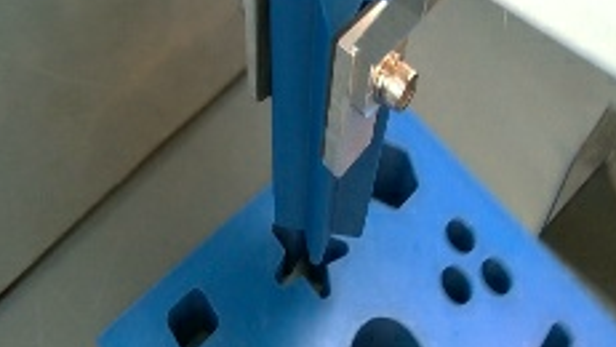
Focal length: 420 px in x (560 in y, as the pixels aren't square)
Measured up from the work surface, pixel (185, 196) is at 0.0 centimetres.
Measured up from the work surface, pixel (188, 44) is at 3.8 centimetres.
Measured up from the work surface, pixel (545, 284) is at 4.9 centimetres.
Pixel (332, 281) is 4.9 centimetres above the work surface.
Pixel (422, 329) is 4.9 centimetres above the work surface.
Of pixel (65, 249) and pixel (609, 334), pixel (609, 334) is higher.
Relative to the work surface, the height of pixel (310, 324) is 4.9 centimetres.
